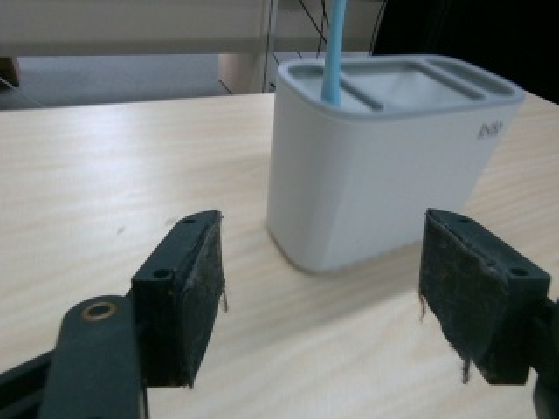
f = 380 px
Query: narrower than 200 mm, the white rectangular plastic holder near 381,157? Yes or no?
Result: Yes
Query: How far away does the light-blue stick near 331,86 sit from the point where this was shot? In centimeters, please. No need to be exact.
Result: 20 cm.
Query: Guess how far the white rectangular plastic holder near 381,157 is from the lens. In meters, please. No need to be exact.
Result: That's 0.19 m.
